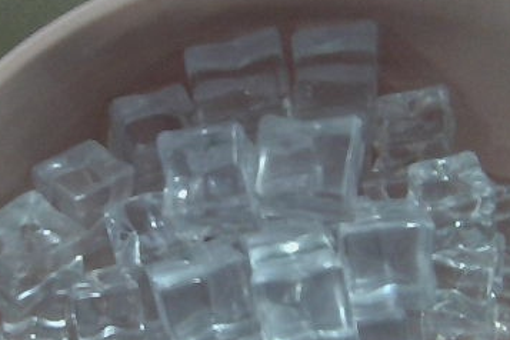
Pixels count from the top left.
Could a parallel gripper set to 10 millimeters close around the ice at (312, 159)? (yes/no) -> No.
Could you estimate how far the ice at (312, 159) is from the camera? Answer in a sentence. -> Seen from the camera, the ice at (312, 159) lies at a depth of 6 inches.
